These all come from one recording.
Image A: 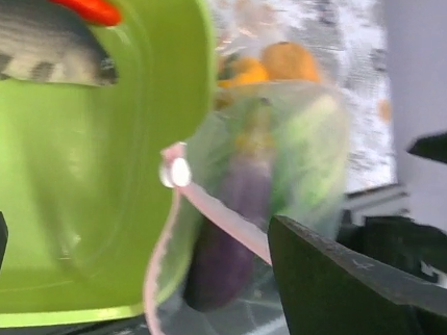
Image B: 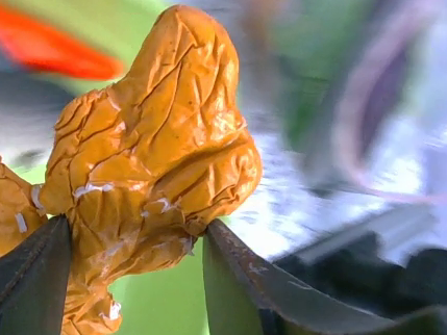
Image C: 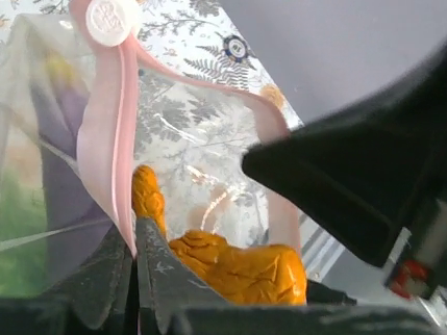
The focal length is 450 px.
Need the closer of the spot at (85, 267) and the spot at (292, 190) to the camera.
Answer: The spot at (85, 267), by the look of it.
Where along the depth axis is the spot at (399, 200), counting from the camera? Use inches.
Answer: Close to 7.2 inches.
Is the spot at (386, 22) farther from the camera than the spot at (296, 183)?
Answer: yes
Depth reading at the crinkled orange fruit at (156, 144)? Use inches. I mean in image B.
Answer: I'd estimate 5.0 inches.
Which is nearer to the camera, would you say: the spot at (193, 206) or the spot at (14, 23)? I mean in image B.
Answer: That's the spot at (193, 206).
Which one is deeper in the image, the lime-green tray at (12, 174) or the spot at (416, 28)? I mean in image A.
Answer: The spot at (416, 28) is further.
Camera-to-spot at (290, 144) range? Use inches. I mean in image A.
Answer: Around 14.8 inches.
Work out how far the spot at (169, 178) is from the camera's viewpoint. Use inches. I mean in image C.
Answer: About 20.5 inches from the camera.
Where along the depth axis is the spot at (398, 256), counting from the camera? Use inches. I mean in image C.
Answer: I'd estimate 7.6 inches.
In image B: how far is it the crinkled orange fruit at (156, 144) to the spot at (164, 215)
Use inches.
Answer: About 0.9 inches.
